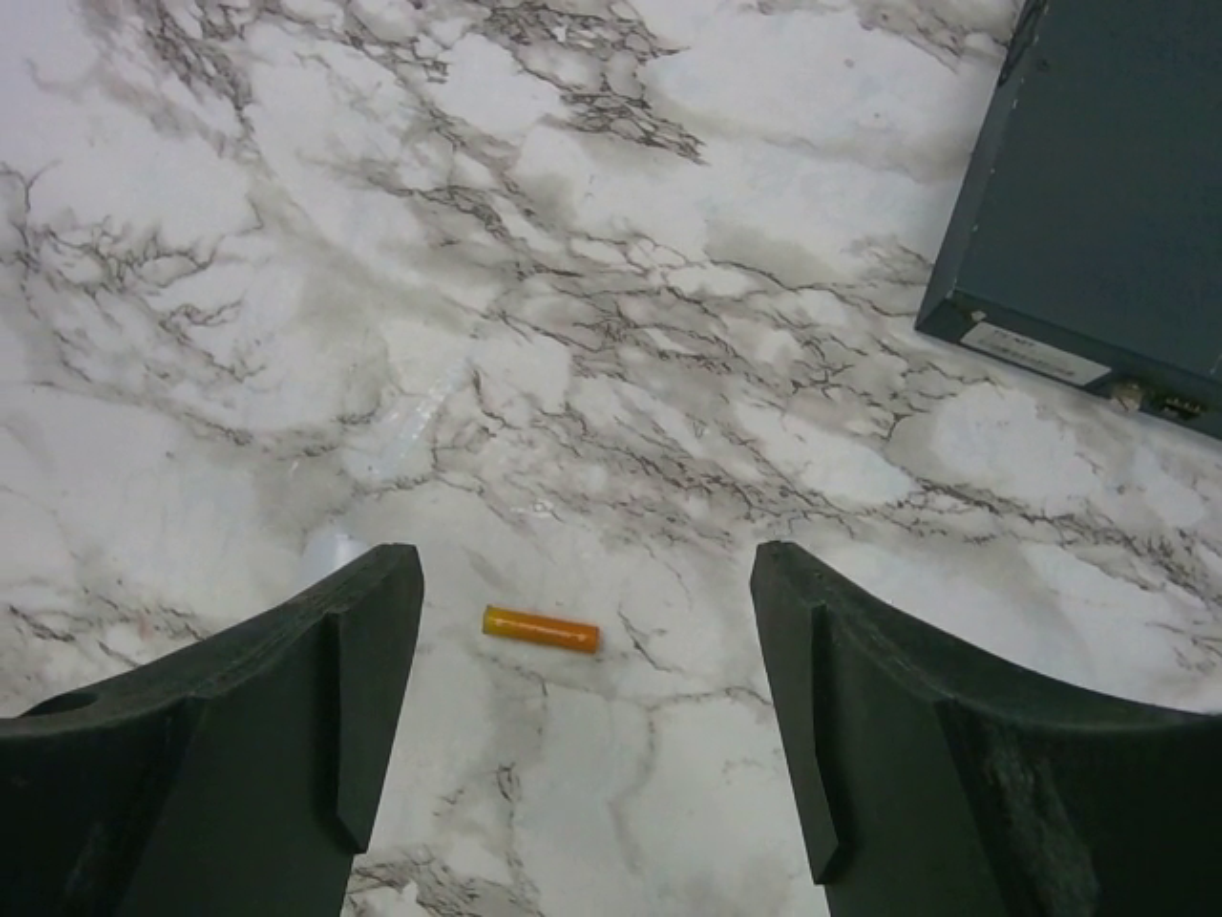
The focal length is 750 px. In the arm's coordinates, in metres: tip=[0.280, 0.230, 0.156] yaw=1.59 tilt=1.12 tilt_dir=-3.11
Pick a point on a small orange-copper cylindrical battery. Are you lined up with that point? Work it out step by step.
Small orange-copper cylindrical battery: at (503, 621)
Spot straight below the gripper: (610, 605)
Gap right in the picture: about -0.039 m
Gap up in the picture: about -0.006 m
Picture right, in the arm's axes = (cos(yaw), sin(yaw)) = (cos(1.59), sin(1.59)) = (-0.019, 1.000)
Picture up, in the arm's axes = (-sin(yaw), cos(yaw)) = (-1.000, -0.019)
Move = gap right * picture right + gap up * picture up = -0.039 * (-0.019, 1.000) + (-0.006) * (-1.000, -0.019) = (0.007, -0.039) m
New position = tip + move = (0.280, 0.230) + (0.007, -0.039) = (0.287, 0.191) m
Distance to move = sqrt(0.007^2 + (-0.039)^2) = 0.040 m
Lined up (within 0.02 m)? 0.040 >= 0.02, so no
